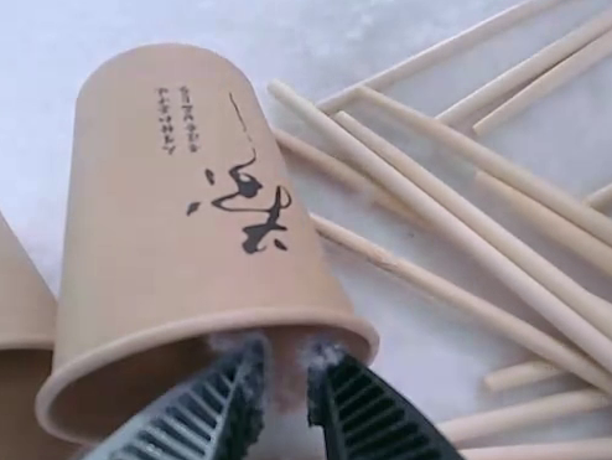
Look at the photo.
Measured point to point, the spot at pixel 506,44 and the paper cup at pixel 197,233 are 3.9 inches apart.
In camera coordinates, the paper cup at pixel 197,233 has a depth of 4.2 inches.
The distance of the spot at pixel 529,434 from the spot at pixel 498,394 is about 0.4 inches.
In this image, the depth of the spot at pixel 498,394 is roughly 5.3 inches.
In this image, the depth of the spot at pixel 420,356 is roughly 5.5 inches.
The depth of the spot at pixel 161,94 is 5.5 inches.
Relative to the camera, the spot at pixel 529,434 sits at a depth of 5.1 inches.
